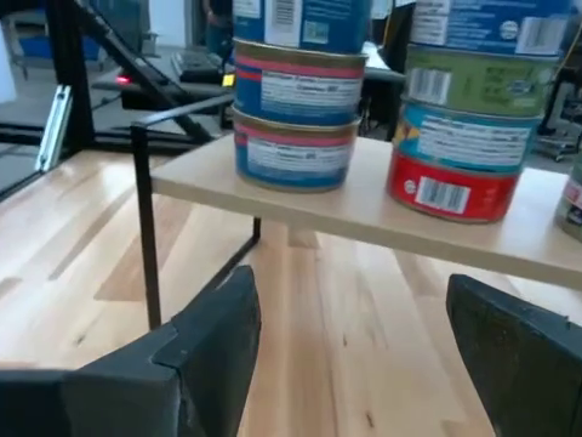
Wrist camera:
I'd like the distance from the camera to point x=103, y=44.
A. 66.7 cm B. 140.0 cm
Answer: A. 66.7 cm
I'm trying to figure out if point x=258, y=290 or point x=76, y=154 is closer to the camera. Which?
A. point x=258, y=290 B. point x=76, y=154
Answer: A. point x=258, y=290
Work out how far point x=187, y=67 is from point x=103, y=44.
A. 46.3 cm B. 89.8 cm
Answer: A. 46.3 cm
